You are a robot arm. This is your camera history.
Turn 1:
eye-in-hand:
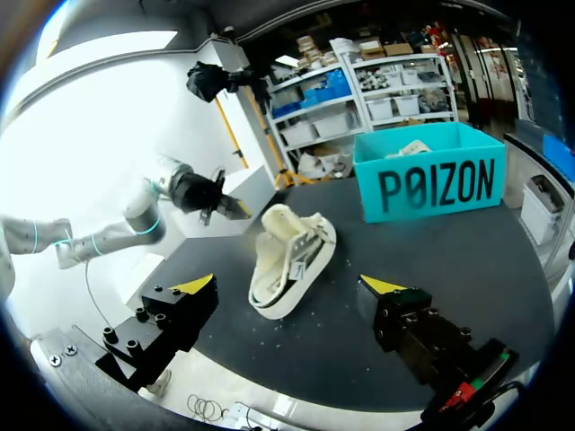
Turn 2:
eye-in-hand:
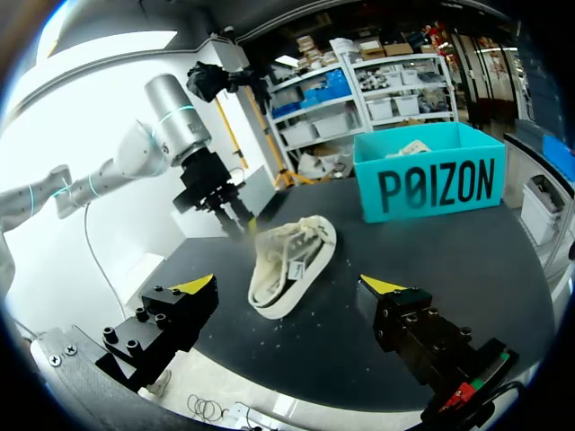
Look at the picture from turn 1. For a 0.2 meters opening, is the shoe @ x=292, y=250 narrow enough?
Yes.
